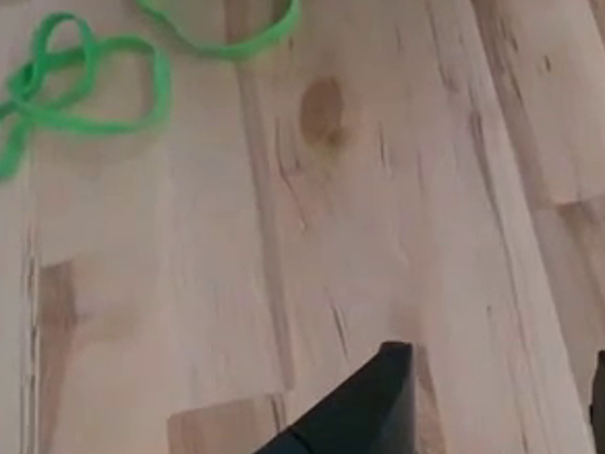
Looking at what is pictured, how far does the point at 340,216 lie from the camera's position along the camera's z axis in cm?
24.1

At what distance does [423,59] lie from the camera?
0.257 meters

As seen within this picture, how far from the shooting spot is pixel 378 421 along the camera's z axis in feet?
0.248

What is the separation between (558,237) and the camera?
0.216 m

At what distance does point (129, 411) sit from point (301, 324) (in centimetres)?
6.3

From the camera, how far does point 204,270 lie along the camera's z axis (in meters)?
0.248

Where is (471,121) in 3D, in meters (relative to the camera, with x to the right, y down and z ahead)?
(0.062, -0.039, 0.241)

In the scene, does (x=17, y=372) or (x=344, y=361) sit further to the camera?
(x=17, y=372)

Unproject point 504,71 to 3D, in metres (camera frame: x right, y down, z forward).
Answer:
(0.075, -0.059, 0.245)

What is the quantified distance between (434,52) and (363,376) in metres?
0.191

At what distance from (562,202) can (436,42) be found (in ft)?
0.269

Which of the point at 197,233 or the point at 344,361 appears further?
the point at 197,233

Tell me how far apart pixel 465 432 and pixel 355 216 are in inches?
3.29

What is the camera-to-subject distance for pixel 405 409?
0.088 m

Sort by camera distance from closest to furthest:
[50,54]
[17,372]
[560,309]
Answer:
[560,309] < [17,372] < [50,54]

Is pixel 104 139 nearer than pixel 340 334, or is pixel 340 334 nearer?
pixel 340 334

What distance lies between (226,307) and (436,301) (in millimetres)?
72

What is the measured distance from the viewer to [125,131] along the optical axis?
0.917 feet

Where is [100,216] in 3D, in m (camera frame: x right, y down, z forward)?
(-0.072, -0.003, 0.268)

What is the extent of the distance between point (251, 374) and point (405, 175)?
0.086 m

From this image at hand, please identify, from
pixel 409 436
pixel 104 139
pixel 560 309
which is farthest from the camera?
pixel 104 139

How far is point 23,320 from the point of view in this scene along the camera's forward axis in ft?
0.854

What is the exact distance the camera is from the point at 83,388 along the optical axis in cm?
24.4
